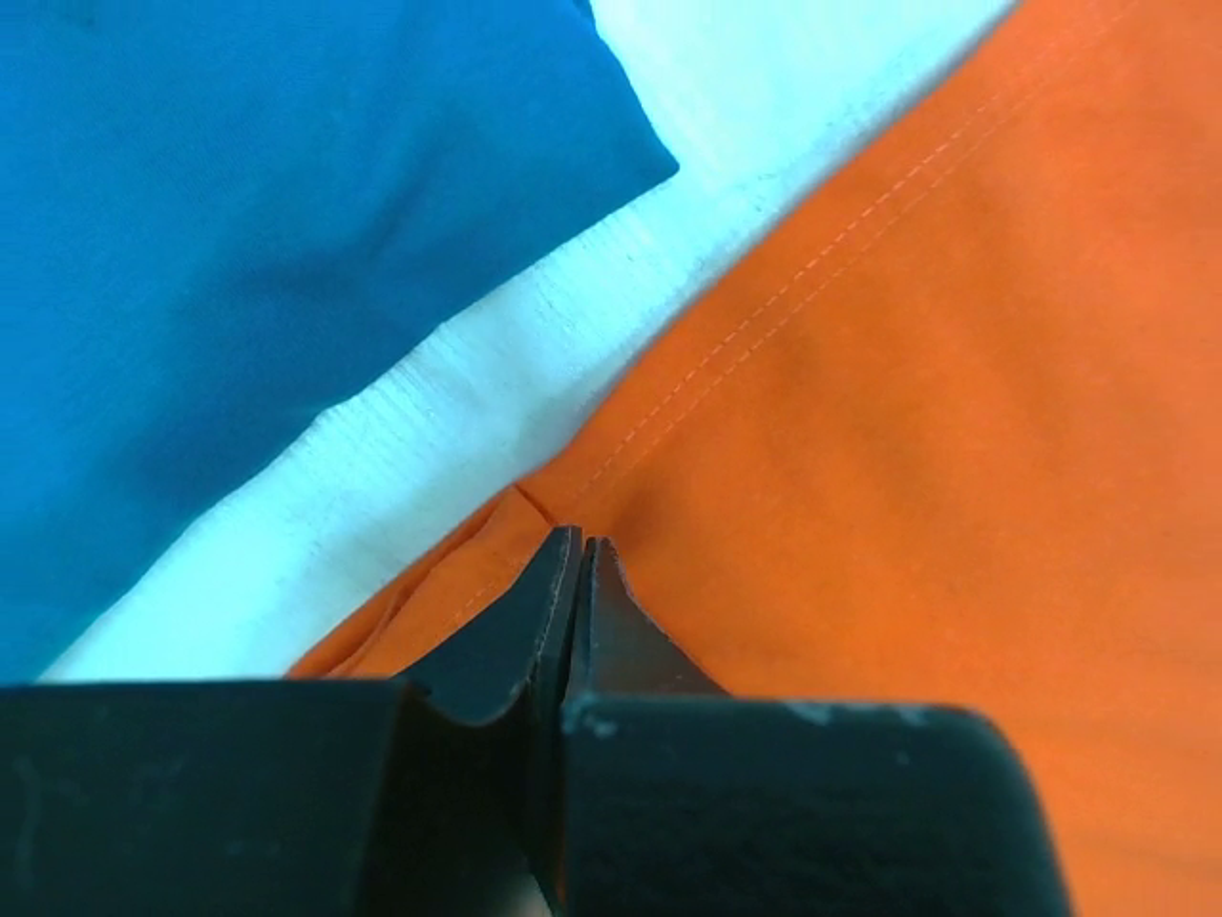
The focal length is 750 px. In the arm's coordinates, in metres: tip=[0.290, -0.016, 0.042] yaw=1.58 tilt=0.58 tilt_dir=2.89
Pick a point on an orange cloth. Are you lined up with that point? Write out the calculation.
Orange cloth: pixel (917, 383)
Spot straight below the gripper: (566, 500)
Offset right in the picture ≈ 0.084 m
Offset up in the picture ≈ 0.026 m
Picture right, in the arm's axes = (cos(yaw), sin(yaw)) = (cos(1.58), sin(1.58)) = (-0.009, 1.000)
Picture up, in the arm's axes = (-sin(yaw), cos(yaw)) = (-1.000, -0.009)
Move = offset right × picture right + offset up × picture up = 0.084 × (-0.009, 1.000) + 0.026 × (-1.000, -0.009) = (-0.027, 0.084) m
Target = tip + move = (0.290, -0.016) + (-0.027, 0.084) = (0.263, 0.068) m
Length of the move = √((-0.027)² + 0.084²) = 0.088 m
Lined up (within 0.02 m)? 0.088 ≥ 0.02, so no
